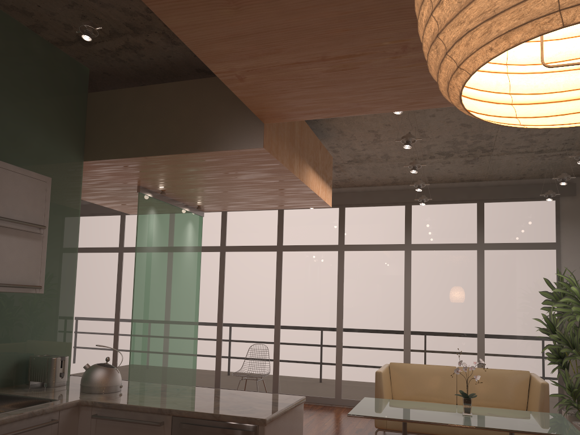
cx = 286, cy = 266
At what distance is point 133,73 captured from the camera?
4.18m

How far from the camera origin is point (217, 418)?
2.72 meters

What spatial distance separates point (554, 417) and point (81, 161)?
469cm

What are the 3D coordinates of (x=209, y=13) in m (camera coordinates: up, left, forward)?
(1.13, 0.35, 2.25)

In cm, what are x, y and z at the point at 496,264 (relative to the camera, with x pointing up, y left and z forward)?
(2, -299, 711)

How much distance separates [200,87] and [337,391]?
5.27 m

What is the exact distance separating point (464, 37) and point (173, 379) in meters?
5.32

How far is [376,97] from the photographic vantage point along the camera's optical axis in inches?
121

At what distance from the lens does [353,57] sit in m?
2.60

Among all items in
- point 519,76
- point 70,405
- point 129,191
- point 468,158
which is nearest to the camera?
point 519,76

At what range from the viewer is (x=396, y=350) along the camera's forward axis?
7.44 metres

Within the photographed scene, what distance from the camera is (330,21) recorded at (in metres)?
2.28

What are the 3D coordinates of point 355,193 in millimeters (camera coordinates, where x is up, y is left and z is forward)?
(1124, -1078, 7799)

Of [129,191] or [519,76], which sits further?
[129,191]

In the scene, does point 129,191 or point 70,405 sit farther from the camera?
point 129,191

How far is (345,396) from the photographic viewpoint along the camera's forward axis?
25.0ft

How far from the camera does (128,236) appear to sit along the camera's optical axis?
910cm

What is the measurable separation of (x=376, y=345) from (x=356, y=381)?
25.0 inches

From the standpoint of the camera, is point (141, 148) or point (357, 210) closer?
point (141, 148)

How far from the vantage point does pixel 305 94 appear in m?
3.07

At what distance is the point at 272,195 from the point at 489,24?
4601mm

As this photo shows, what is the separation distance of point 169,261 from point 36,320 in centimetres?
189

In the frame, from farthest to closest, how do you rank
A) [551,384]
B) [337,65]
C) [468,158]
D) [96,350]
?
[96,350], [551,384], [468,158], [337,65]
